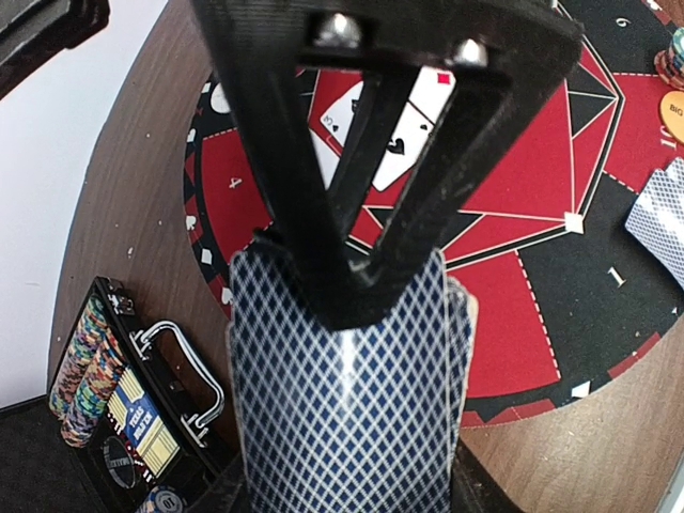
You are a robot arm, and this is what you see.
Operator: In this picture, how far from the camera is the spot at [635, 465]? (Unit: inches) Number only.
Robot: 6.5
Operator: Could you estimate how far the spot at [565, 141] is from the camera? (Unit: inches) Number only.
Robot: 8.2
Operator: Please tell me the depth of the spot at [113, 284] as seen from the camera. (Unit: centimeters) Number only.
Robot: 32.3
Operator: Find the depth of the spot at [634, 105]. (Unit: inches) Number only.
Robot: 7.5
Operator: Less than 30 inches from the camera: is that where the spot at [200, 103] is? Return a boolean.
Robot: True
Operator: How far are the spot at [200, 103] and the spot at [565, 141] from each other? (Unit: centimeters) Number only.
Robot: 34.1
